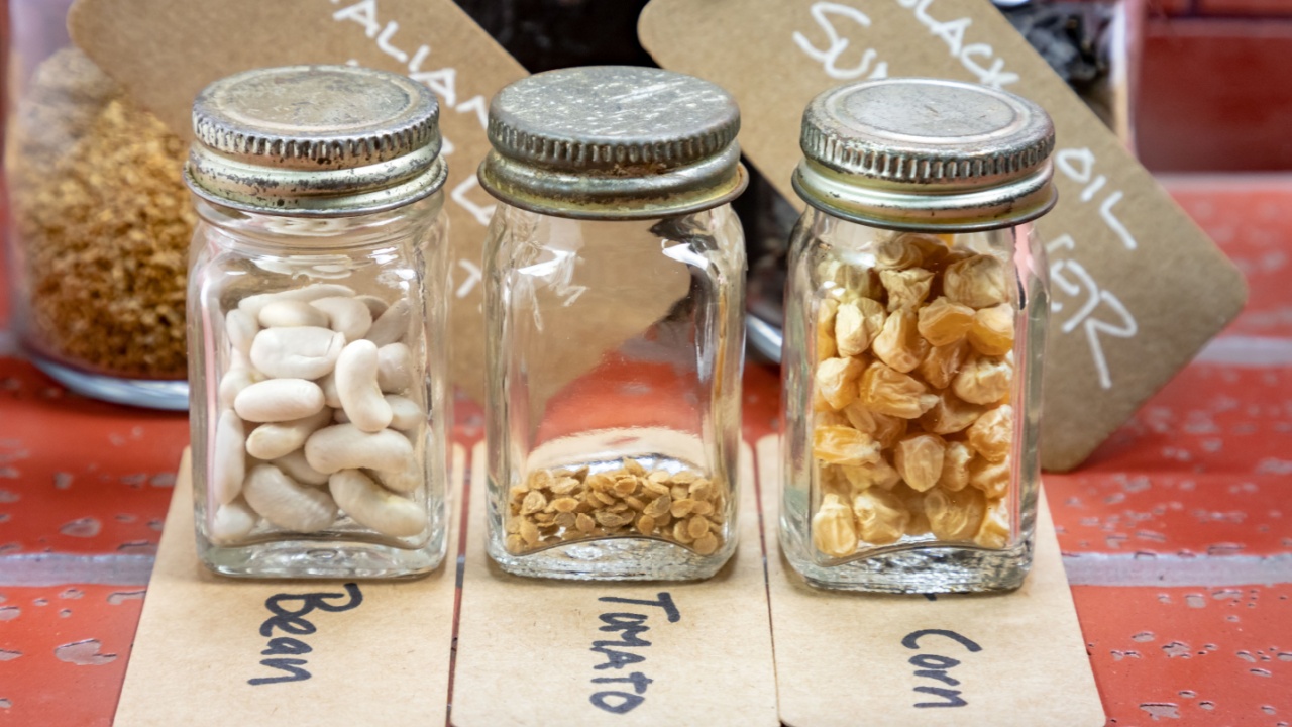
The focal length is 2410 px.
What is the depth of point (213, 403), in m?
0.353
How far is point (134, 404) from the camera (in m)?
0.411
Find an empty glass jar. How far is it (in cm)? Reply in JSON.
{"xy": [615, 326], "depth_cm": 35.2}
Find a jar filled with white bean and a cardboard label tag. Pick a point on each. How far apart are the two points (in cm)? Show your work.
Jar filled with white bean: pixel (317, 326), depth ≈ 34.5 cm
Cardboard label tag: pixel (287, 640), depth ≈ 34.6 cm
Difference across the image ≈ 4.5 cm
Depth difference = 34.6 − 34.5 = 0.1 cm
Straight-line distance = √(difference across the image² + depth difference²) = √(4.5² + 0.1²) = 4.5 cm
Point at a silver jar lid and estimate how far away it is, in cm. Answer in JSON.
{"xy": [614, 143], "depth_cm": 32.9}
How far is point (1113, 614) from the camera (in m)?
0.360
